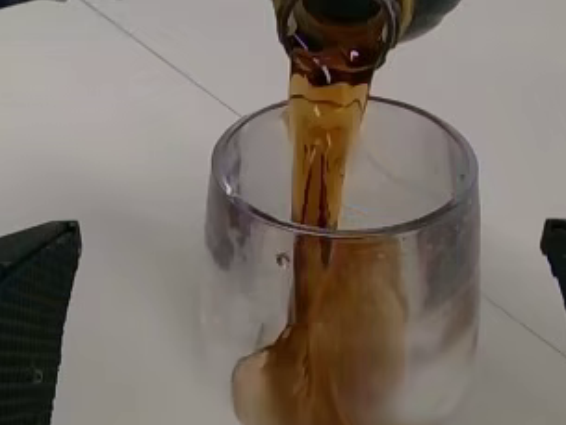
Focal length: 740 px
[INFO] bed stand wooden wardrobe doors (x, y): bed stand wooden wardrobe doors not visible
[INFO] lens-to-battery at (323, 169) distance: not found
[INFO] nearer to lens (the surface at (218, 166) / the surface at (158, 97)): the surface at (218, 166)
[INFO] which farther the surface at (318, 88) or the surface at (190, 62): the surface at (190, 62)
